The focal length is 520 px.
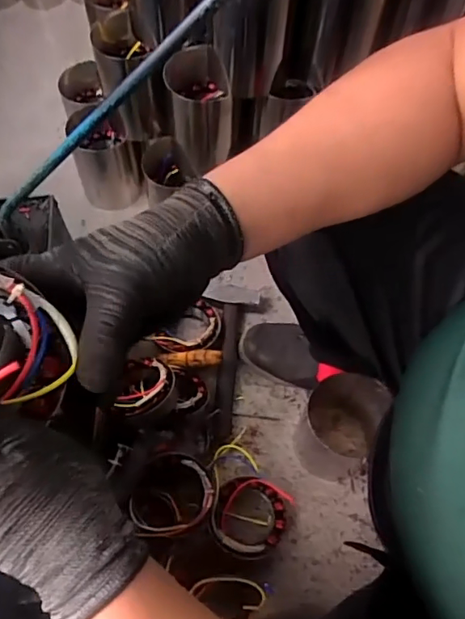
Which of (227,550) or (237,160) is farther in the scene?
(227,550)

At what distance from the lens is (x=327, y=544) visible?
2.531 ft

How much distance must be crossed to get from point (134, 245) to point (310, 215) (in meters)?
0.140

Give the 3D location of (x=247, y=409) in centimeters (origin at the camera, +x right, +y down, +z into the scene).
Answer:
(2.0, 17.6, 87.4)

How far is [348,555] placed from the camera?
763 millimetres

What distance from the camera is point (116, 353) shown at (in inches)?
11.23

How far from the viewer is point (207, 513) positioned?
2.345 feet

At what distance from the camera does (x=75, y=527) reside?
0.809 ft

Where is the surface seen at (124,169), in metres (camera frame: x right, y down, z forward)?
(-0.217, -0.265, 1.037)

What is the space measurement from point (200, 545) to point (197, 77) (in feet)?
2.412

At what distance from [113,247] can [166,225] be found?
35mm

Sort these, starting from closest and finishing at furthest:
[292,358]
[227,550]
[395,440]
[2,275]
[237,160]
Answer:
[2,275] < [237,160] < [395,440] < [227,550] < [292,358]

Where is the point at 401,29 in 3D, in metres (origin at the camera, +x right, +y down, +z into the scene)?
(0.222, -0.369, 0.748)

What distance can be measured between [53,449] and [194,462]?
51.0 centimetres

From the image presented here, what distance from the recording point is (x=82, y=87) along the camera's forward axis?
1.082m

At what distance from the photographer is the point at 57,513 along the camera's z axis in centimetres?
24.3

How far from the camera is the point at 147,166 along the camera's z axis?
100.8 centimetres

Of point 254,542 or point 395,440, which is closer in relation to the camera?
point 395,440

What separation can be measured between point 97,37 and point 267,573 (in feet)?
2.932

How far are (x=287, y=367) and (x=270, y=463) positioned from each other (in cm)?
15.6

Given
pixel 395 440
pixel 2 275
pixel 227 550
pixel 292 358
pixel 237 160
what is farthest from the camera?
pixel 292 358

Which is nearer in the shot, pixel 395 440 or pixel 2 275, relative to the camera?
pixel 2 275

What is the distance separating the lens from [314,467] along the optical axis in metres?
0.810
